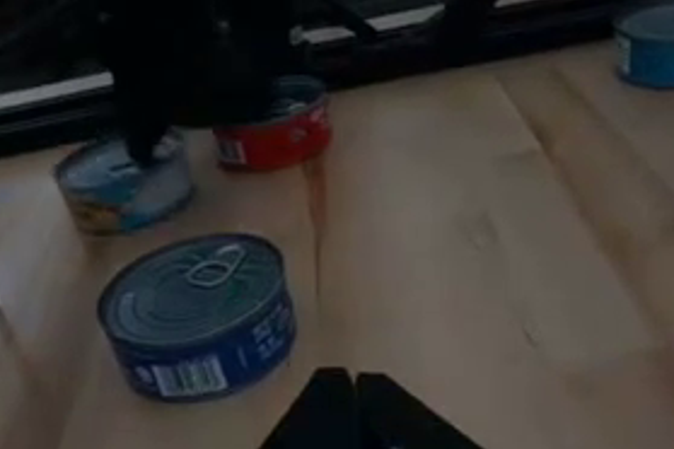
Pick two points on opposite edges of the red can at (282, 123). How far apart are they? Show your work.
Actual size: about 7.3 cm
Endpoints: (215, 129), (328, 120)
Apparent size = sqrt((328 - 215)^2 + (129 - 120)^2) = 113 px
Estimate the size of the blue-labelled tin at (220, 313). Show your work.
Actual size: about 7.5 cm
Endpoints: (112, 341), (288, 297)
Apparent size = sqrt((288 - 112)^2 + (341 - 297)^2) = 181 px
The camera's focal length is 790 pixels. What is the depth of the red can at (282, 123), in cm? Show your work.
Distance = focal length * actual size / apparent size = 790 * 7.3 / 113 = 51.0 cm
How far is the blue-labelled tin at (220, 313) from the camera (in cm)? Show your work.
Distance = focal length * actual size / apparent size = 790 * 7.5 / 181 = 32.7 cm
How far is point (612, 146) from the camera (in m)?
0.441
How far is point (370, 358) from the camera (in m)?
0.329
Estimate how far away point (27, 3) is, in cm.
37.9
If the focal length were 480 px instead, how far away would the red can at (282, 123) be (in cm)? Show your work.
Distance = focal length * actual size / apparent size = 480 * 7.3 / 113 = 31.0 cm
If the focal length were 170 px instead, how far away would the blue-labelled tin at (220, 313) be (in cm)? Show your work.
Distance = focal length * actual size / apparent size = 170 * 7.5 / 181 = 7.0 cm
